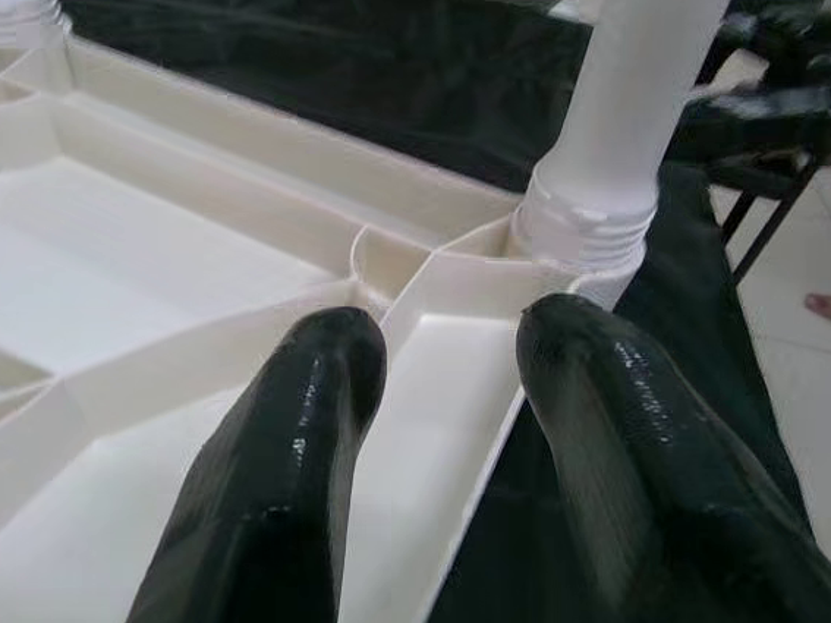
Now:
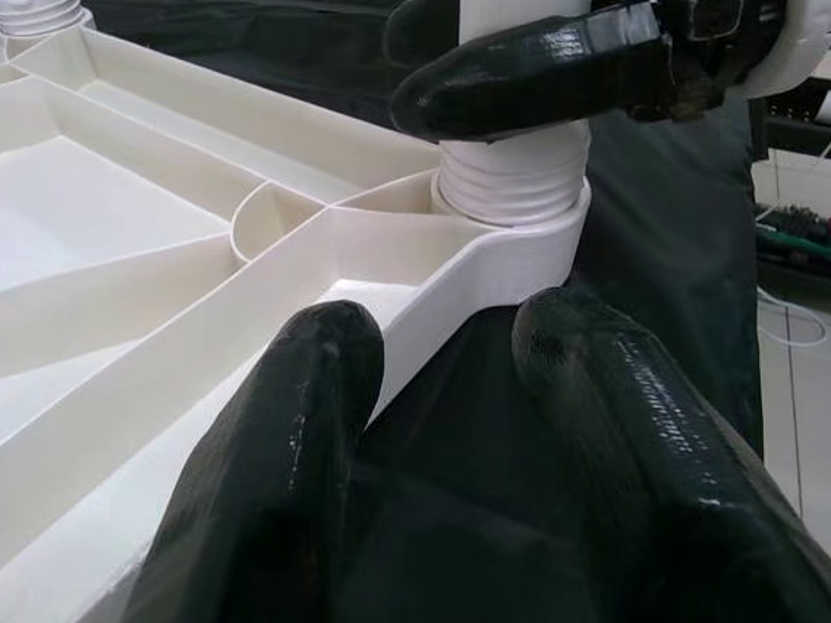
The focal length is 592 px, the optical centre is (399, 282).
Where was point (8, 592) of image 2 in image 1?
out of view
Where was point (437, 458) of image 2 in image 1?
[533, 462]
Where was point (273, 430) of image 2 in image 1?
on the gripper
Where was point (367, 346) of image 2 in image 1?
on the gripper
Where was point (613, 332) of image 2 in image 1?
on the gripper
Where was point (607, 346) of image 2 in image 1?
on the gripper
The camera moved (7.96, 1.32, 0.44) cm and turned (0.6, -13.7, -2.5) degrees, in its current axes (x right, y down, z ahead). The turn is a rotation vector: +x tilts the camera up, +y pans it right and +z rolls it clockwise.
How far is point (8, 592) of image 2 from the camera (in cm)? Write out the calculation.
Same point in image 1: out of view, so can't triangulate
Depth by eye: about 13.4 cm
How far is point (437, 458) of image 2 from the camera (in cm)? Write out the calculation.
Same point in image 1: (533, 462)
Lens distortion: small
Without the rotation = (533, 462) rotated by (-0.6, 13.7, 2.5) degrees = (685, 494)
Parallax in x = 685 - 437 = 248 px
Pixels from centre = 685 - 399 = 286 px
Depth = (focal length * move right - pixels from centre * move ahead) / parallax = (592 * 7.96 - 286 * 0.44) / 248 = (4712.32 - 125.84) / 248 = 4586.48 / 248 = 18.5 cm
